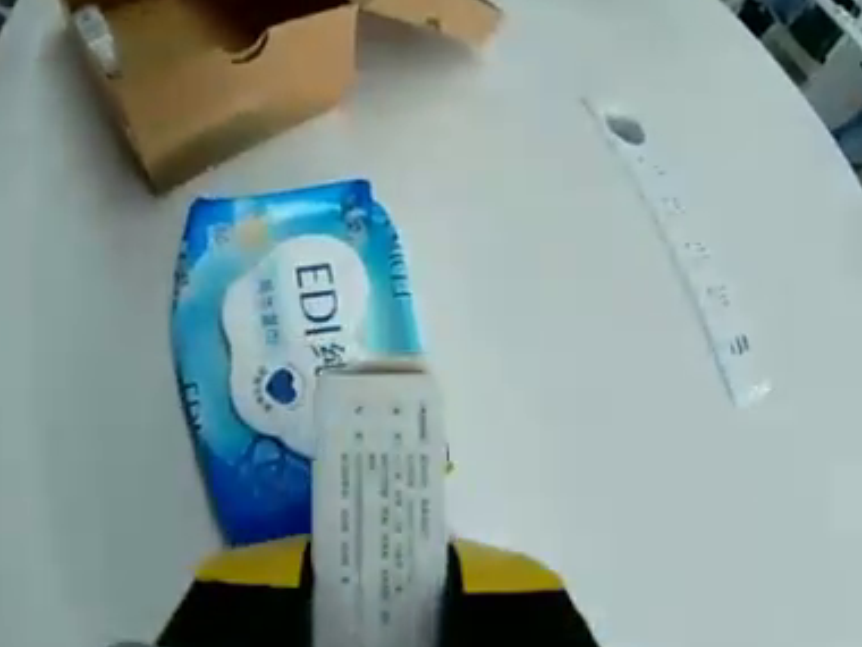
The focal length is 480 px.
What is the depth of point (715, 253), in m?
0.329
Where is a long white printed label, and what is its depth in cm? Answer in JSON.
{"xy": [382, 541], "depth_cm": 8.7}
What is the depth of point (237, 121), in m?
0.273
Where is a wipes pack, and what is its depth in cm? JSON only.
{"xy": [291, 278], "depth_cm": 23.0}
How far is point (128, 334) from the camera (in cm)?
24.5
